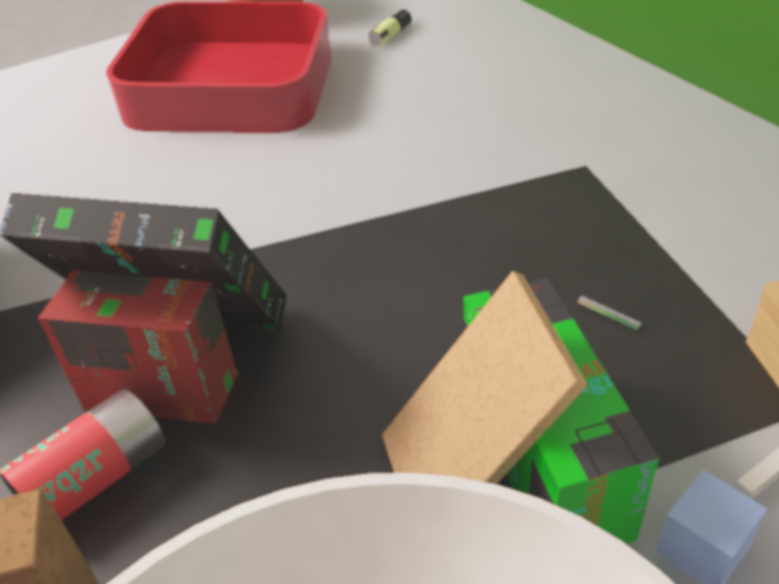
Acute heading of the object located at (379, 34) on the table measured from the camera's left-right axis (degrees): 58 degrees
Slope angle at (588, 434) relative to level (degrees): 0 degrees
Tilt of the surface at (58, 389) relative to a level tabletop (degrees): 0 degrees
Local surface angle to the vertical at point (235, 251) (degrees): 0 degrees
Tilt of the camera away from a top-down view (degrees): 48 degrees
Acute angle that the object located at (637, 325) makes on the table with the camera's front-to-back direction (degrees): 47 degrees
